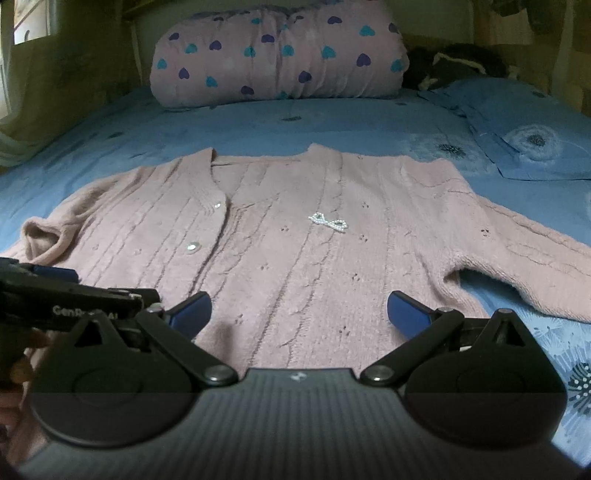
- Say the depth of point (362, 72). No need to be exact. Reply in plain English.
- In camera coordinates, point (362, 72) has a depth of 0.70 m.
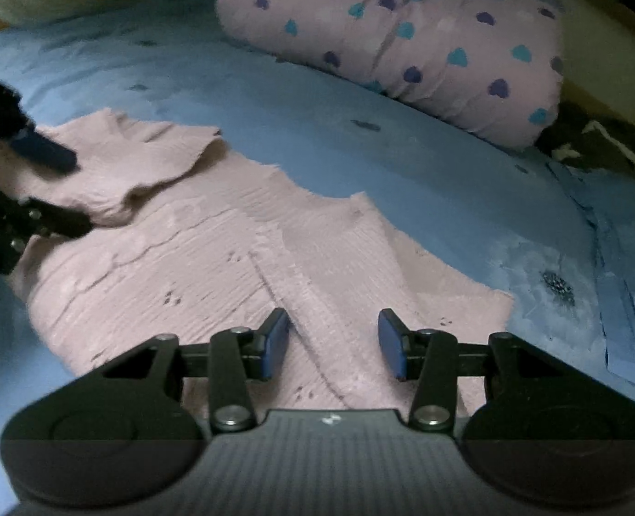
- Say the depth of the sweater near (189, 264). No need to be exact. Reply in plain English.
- In camera coordinates, the sweater near (189, 264) has a depth of 0.17 m.
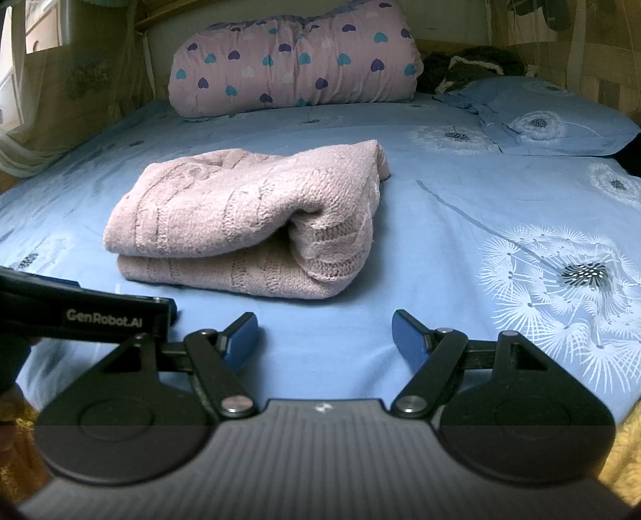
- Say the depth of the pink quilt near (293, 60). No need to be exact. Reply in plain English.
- In camera coordinates, the pink quilt near (293, 60) has a depth of 0.79 m.
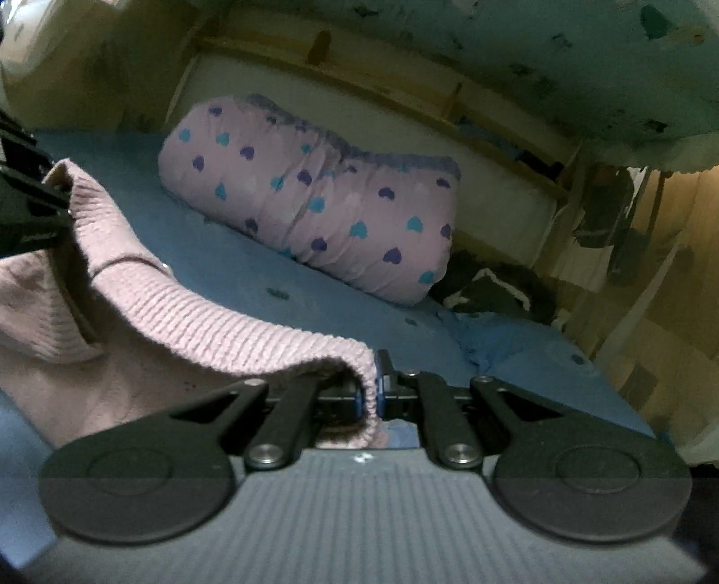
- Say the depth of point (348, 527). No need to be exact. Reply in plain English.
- In camera coordinates, point (348, 527) has a depth of 0.04 m.
